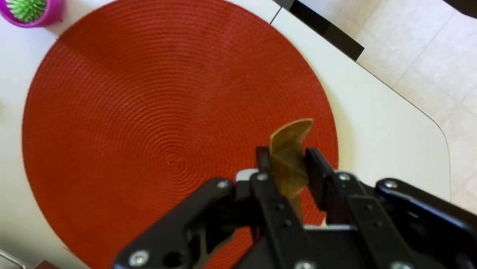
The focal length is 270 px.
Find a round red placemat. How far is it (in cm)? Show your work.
Position in the image: (171, 82)
Edges: (27, 172), (297, 52)
Size in pixels = √((297 - 27)² + (172 - 52)²) = 295 px
Real size ≈ 35.3 cm
Distance = focal length × real size / size in pixels = 270 × 35.3 / 295 = 32.3 cm
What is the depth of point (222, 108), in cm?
30.9
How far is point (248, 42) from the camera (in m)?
0.292
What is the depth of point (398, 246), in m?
0.077
